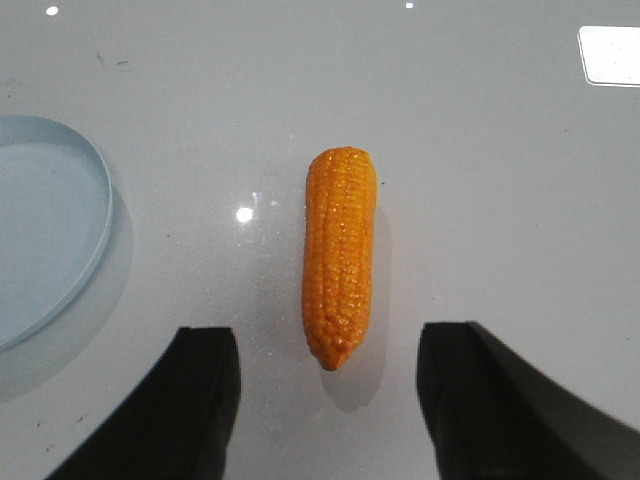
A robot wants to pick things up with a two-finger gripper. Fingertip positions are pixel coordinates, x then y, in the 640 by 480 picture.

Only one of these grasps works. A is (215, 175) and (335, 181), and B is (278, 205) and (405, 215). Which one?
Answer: B

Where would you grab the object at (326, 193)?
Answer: [[289, 260], [391, 261]]

